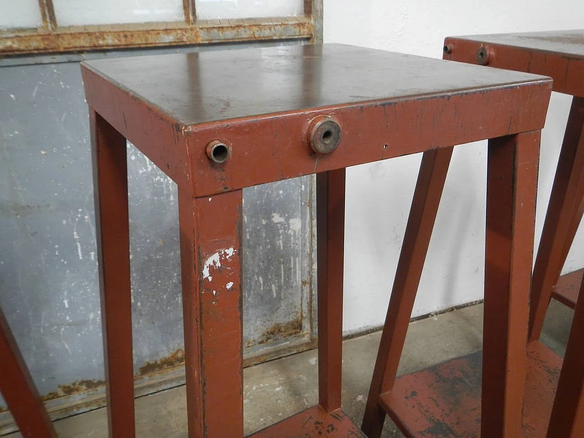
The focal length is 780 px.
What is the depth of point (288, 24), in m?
1.674
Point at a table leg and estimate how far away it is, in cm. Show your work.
Position in the image: (331, 284)
Edge pixels: (329, 412), (331, 171)
Apparent size = √((331 - 329)² + (412 - 171)²) = 241 px
Actual size ≈ 44.9 cm
Depth = focal length · actual size / apparent size = 780 · 44.9 / 241 = 145.3 cm
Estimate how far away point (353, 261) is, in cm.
202.0
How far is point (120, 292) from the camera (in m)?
1.274
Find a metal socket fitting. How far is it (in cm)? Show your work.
Position in the image: (323, 135)
Edge pixels: (323, 154), (324, 116)
Apparent size = √((324 - 323)² + (154 - 116)²) = 38 px
Actual size ≈ 4.6 cm
Depth = focal length · actual size / apparent size = 780 · 4.6 / 38 = 94.4 cm
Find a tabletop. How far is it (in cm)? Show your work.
Position in the image: (287, 79)
Edge pixels: (94, 72), (539, 79)
Apparent size = √((539 - 94)² + (79 - 72)²) = 445 px
Actual size ≈ 61.1 cm
Depth = focal length · actual size / apparent size = 780 · 61.1 / 445 = 107.1 cm
